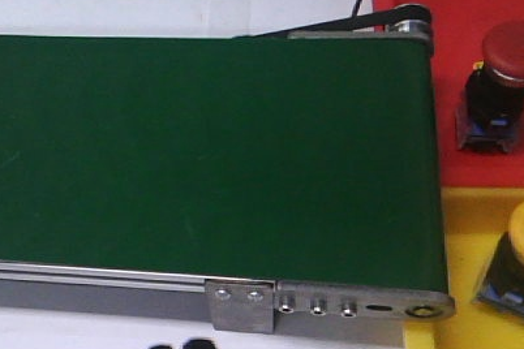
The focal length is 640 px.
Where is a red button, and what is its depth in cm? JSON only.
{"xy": [512, 69], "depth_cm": 33.4}
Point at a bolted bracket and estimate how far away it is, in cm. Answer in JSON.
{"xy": [323, 304], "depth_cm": 30.5}
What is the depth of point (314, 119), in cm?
34.5
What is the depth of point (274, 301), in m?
0.31
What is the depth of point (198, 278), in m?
0.31
